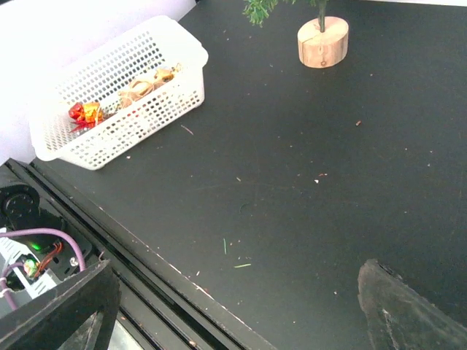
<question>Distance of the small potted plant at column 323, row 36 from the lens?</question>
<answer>approx. 53cm</answer>
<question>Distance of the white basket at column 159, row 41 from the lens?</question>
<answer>approx. 66cm</answer>
